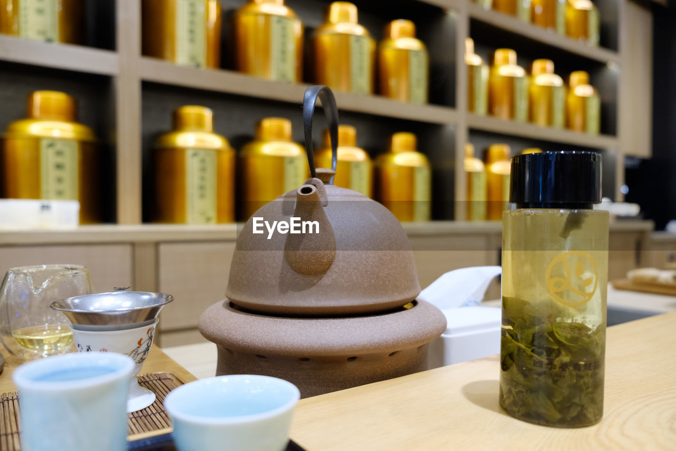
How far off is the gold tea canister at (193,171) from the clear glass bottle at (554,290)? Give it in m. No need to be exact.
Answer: 0.90 m
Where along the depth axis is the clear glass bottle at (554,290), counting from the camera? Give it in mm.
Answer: 469 mm
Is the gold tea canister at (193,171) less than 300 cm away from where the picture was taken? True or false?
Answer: true
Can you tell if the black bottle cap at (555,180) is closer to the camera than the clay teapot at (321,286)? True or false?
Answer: true
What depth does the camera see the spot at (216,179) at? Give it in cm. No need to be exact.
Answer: 131 cm
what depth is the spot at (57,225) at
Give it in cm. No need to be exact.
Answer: 109 cm
